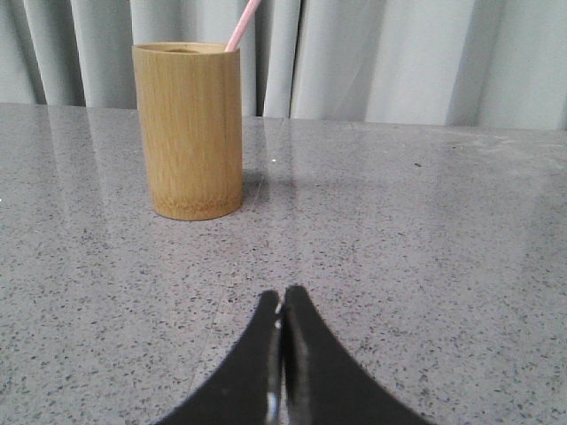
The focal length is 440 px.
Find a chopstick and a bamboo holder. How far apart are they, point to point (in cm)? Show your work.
Chopstick: pixel (245, 23), depth: about 31.9 cm
Bamboo holder: pixel (188, 128), depth: about 31.7 cm
Gap in the image plane: about 8.7 cm
Depth gap = 31.9 - 31.7 = 0.2 cm
Total distance = sqrt(gap in the image plane^2 + depth gap^2) = sqrt(8.7^2 + 0.2^2) = 8.7 cm
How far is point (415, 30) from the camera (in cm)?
61.8
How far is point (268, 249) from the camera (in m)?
0.315
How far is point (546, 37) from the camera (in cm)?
60.2
